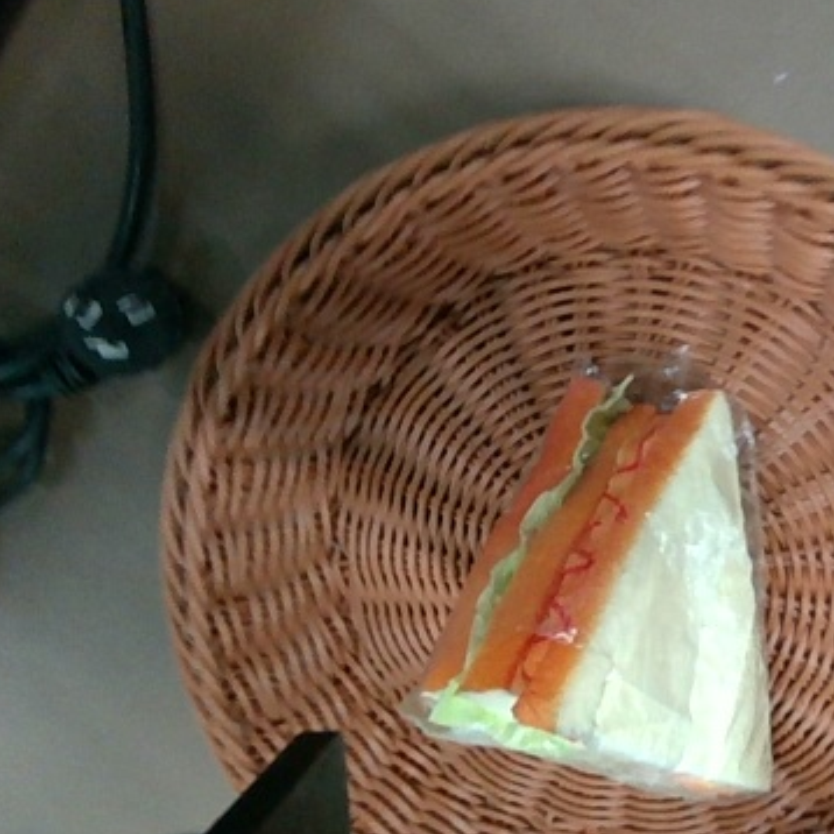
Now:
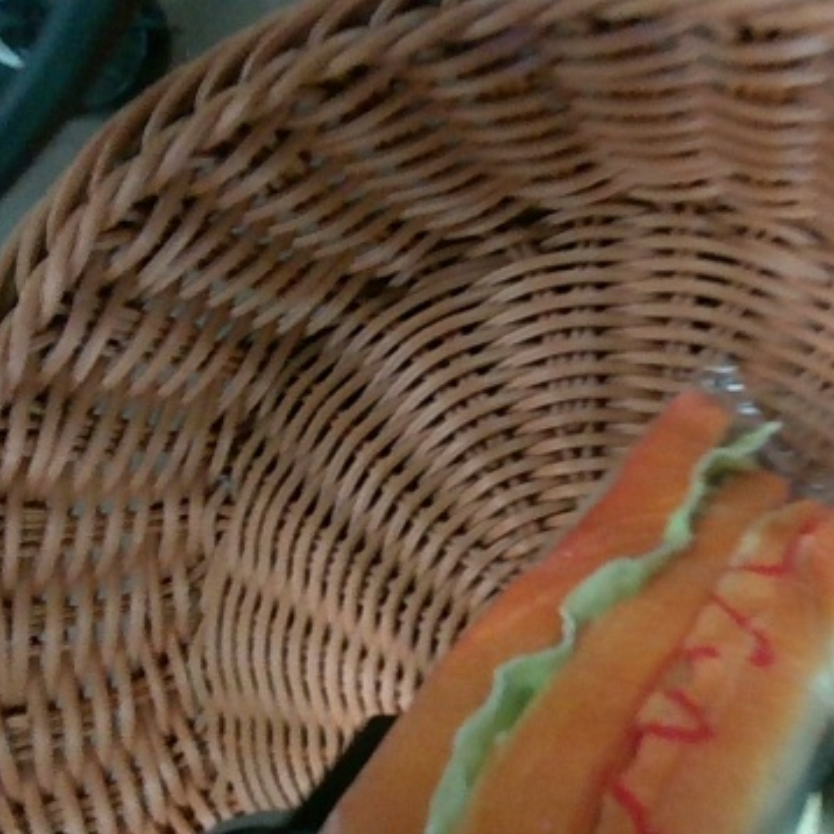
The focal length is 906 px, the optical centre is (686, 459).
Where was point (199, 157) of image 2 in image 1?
[249, 366]
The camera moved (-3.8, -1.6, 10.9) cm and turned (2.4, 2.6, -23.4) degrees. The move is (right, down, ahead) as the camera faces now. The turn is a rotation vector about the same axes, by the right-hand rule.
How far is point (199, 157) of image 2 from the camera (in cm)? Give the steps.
Match in image 1: (249, 366)
Lens distortion: small
Corrected for the turn = (249, 366) rotated by (-2.4, -2.6, 23.4) degrees = (269, 225)
Disparity in x = 269 - 199 = 70 px
Pixels from centre = 269 - 686 = -417 px
Depth = (focal length * move right - pixels from centre * move ahead) / disparity = (906 * (-3.8) - (-417) * 10.9) / 70 = (-3442.8 - (-4545.3)) / 70 = 1102.5 / 70 = 15.8 cm
